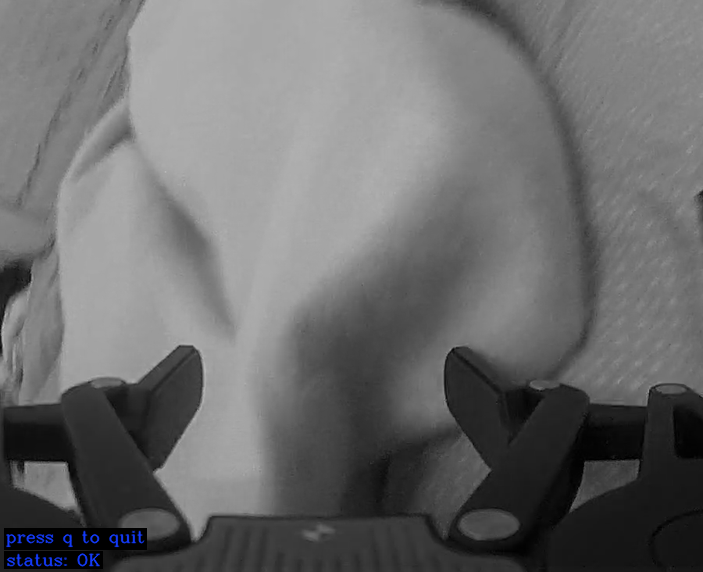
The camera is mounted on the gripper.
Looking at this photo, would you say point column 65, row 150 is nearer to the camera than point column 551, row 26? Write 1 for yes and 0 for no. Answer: 0
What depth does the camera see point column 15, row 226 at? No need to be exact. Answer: 51 in
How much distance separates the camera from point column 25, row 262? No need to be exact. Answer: 54 in
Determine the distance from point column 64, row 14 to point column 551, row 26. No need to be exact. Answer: 44 in
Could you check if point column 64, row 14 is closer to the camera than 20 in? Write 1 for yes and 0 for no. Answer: 0
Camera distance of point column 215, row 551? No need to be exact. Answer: 2 in
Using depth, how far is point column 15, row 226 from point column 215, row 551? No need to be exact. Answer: 59 in
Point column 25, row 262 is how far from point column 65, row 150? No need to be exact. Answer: 16 in
